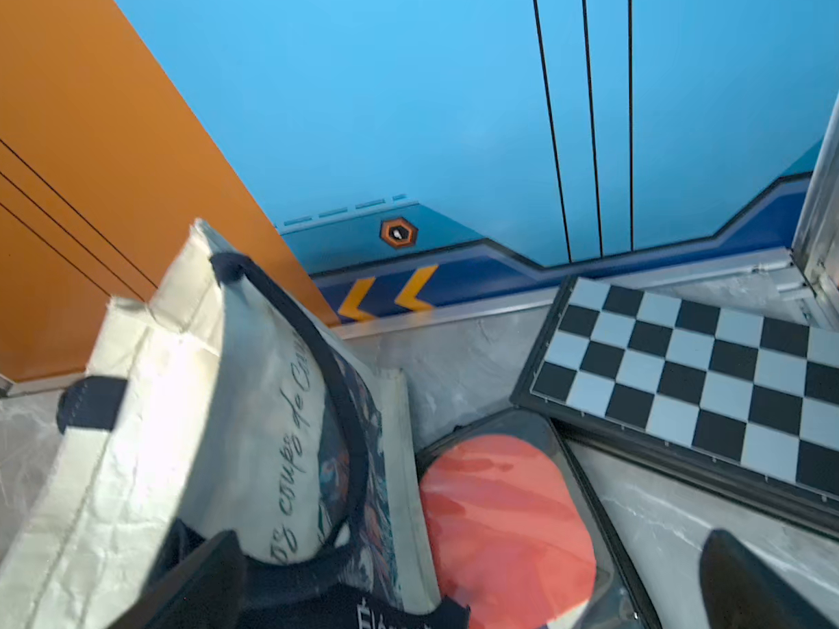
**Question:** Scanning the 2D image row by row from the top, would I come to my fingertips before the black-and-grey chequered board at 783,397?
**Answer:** No

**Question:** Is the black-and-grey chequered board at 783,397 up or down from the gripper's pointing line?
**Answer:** Down

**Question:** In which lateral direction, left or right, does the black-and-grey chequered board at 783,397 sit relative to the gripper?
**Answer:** Right

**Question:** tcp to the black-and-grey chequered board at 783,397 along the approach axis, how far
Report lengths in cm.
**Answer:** Approximately 24.8 cm

